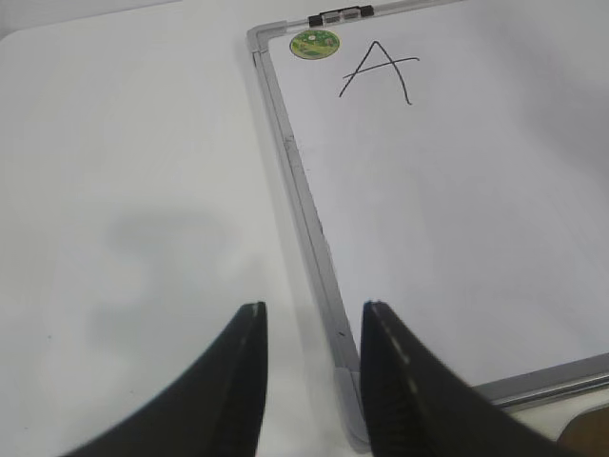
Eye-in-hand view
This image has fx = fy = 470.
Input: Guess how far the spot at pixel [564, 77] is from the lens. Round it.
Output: As far as I can tell, the spot at pixel [564, 77] is 54 centimeters from the camera.
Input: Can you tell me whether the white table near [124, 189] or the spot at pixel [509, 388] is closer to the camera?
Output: The white table near [124, 189] and the spot at pixel [509, 388] differ in depth, and the closer of them is the spot at pixel [509, 388].
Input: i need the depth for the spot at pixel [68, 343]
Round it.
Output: The spot at pixel [68, 343] is at a depth of 38 centimeters.
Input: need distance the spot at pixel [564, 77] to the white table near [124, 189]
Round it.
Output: As the crow flies, the spot at pixel [564, 77] to the white table near [124, 189] is 50 centimeters.
